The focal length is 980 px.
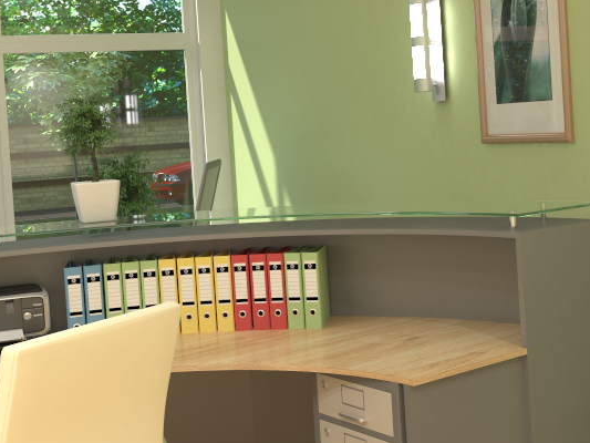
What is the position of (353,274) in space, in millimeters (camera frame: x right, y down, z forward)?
(228, 203, 3820)

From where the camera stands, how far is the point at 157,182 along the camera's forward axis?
8523 mm

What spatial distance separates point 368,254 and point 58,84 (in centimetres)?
510

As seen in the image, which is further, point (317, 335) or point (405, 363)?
point (317, 335)

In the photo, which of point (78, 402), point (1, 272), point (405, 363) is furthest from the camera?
point (1, 272)

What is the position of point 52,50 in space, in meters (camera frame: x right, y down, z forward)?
(-1.97, -1.40, 8.16)

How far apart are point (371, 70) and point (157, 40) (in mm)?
3411

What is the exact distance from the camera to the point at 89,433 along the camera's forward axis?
227cm

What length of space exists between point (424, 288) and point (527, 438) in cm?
75

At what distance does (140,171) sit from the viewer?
8.47 metres

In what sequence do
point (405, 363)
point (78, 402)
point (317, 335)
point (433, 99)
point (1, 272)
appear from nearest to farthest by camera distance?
point (78, 402)
point (405, 363)
point (317, 335)
point (1, 272)
point (433, 99)

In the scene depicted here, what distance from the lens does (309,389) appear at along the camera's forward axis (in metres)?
3.94

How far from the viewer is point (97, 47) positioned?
826 centimetres

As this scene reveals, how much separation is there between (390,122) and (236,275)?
191 centimetres

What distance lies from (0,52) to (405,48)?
166 inches

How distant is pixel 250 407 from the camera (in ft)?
13.1

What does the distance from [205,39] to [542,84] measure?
197 inches

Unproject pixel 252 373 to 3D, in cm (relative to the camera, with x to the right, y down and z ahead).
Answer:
(-16, 60, 399)

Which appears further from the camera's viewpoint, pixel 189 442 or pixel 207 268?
pixel 189 442

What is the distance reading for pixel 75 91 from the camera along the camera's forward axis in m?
8.26

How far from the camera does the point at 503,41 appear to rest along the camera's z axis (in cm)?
411

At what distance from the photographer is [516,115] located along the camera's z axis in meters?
4.07

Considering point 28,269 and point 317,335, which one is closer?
point 317,335
